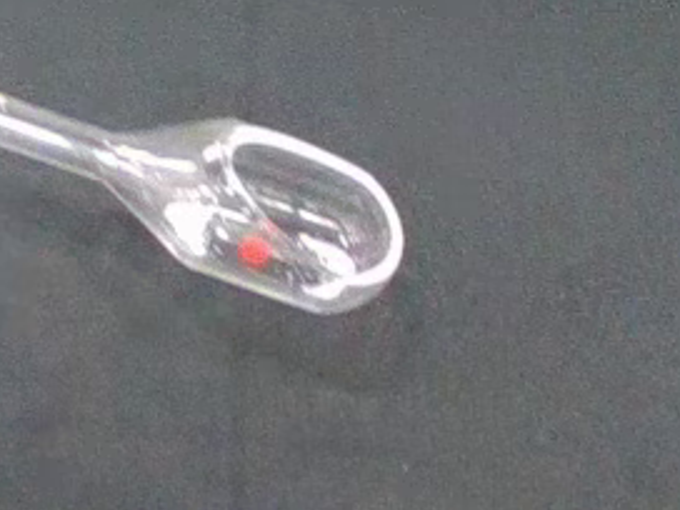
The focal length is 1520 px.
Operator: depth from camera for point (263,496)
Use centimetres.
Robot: 32.7 cm
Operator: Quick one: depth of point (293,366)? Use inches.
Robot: 13.8 in
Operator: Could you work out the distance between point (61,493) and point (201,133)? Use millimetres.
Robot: 92 mm
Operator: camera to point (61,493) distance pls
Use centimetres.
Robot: 31.8 cm
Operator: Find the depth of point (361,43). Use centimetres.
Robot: 42.0 cm
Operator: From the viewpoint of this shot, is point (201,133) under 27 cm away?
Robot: no
